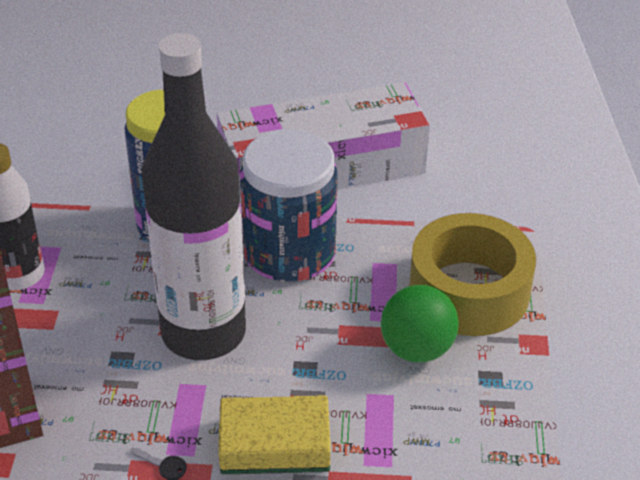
**What's the length of the vector from the key located at [165, 464] to the sponge located at [274, 435]?
[A] 19.3 cm
[B] 4.3 cm
[C] 2.0 cm
[D] 9.1 cm**
[D] 9.1 cm

**Depth estimate for the jar located at [289, 205], please.
[A] 155.1 cm
[B] 106.4 cm
[C] 329.2 cm
[D] 225.9 cm**
[B] 106.4 cm

**How far does the surface at [358, 427] sit from the jar located at [289, 205]?
[A] 38.8 cm
[B] 20.0 cm**
[B] 20.0 cm

**Please tell me the depth of the sponge located at [274, 435] as seen from the camera.
[A] 97.0 cm
[B] 162.9 cm
[C] 57.7 cm**
[A] 97.0 cm

